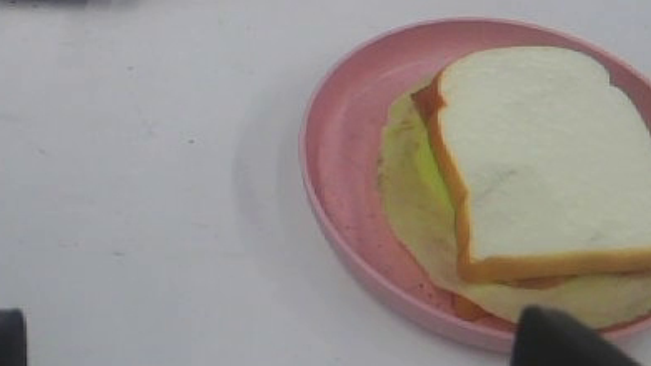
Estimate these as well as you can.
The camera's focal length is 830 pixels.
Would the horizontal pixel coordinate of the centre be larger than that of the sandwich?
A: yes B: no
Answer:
B: no
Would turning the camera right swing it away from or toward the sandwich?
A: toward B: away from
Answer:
A: toward
